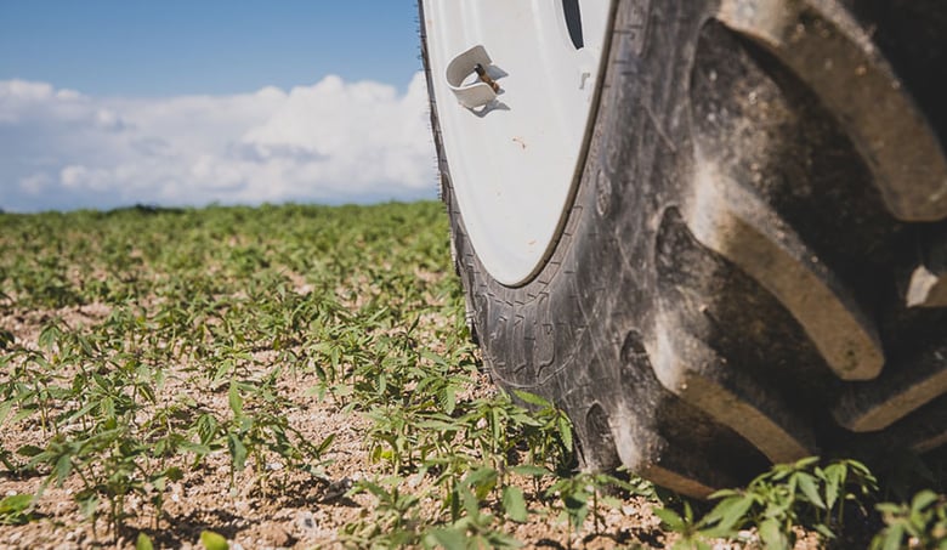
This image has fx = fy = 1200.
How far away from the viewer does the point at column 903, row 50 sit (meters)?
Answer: 0.983
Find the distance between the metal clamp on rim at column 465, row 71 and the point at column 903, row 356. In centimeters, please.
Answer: 79.7
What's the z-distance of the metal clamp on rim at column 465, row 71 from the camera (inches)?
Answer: 66.1
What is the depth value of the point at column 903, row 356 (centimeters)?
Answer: 109.7
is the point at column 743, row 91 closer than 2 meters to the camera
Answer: yes
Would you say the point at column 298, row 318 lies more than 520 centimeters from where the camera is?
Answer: no
